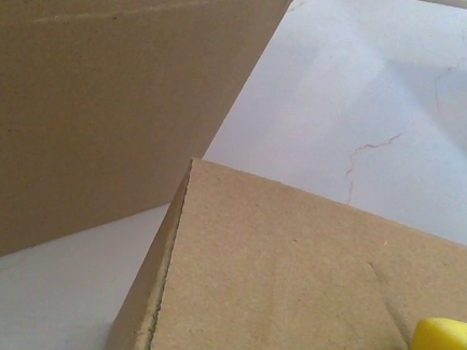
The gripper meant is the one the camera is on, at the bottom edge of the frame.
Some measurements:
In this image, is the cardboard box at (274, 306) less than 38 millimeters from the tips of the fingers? Yes.
